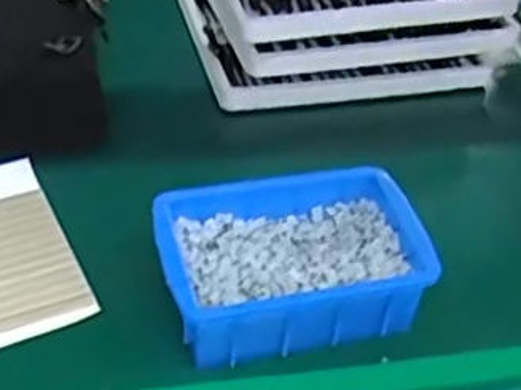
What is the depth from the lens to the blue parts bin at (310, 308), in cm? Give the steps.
Edges: (167, 285), (430, 235)
Real size parallel to the image plane: about 15.6 cm
Apparent size = sqrt((430 - 167)^2 + (285 - 235)^2) = 268 px
Focal length: about 900 px
Depth = focal length * real size / apparent size = 900 * 15.6 / 268 = 52.4 cm
